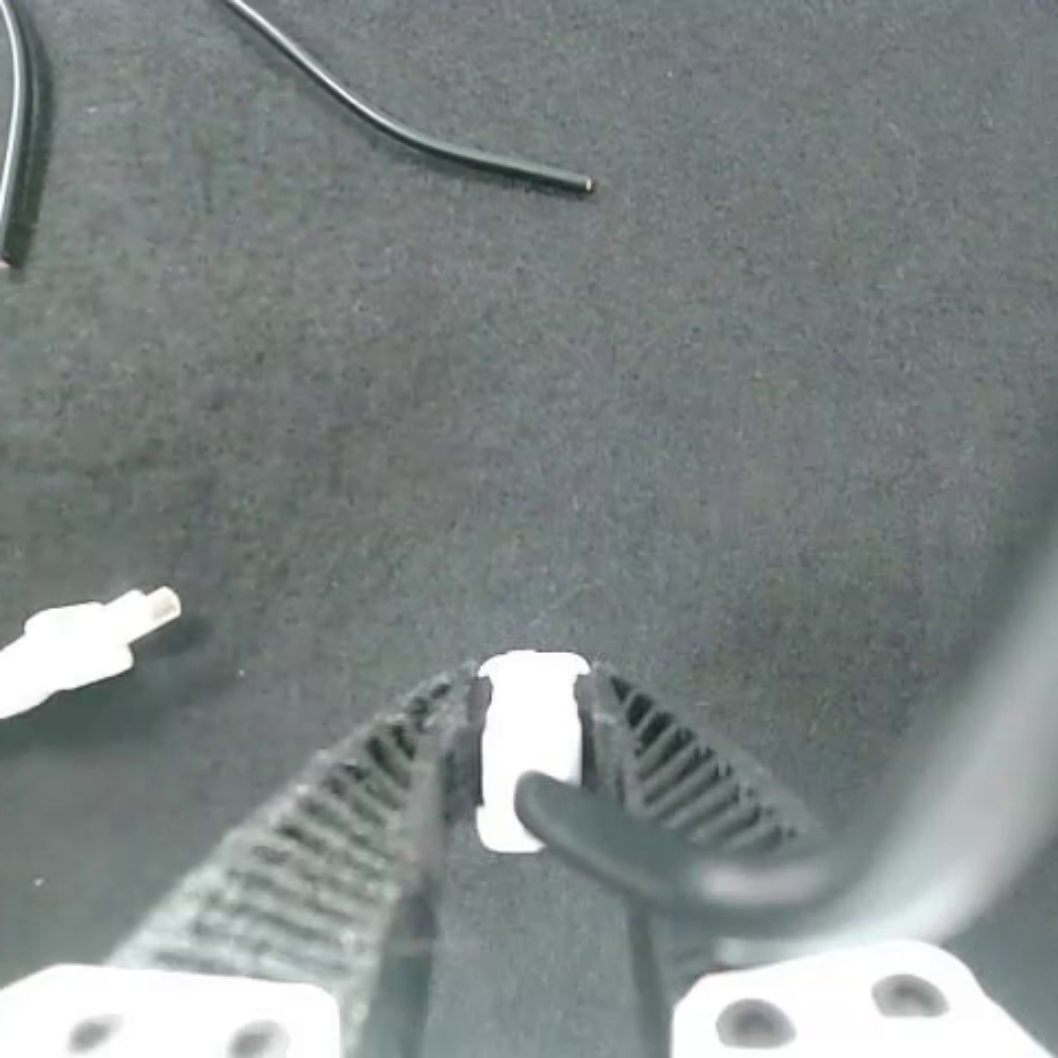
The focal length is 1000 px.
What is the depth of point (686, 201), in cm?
21.2
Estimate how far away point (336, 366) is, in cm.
20.4
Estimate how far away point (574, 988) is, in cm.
18.2
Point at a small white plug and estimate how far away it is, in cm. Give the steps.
Pixel: (534, 717)
Endpoints: (482, 751), (583, 752)
Span in the image = √((583 − 482)² + (752 − 751)²) = 101 px
Actual span ≈ 1.2 cm
Depth = focal length × actual span ÷ span in the image = 1000 × 1.2 ÷ 101 = 11.9 cm
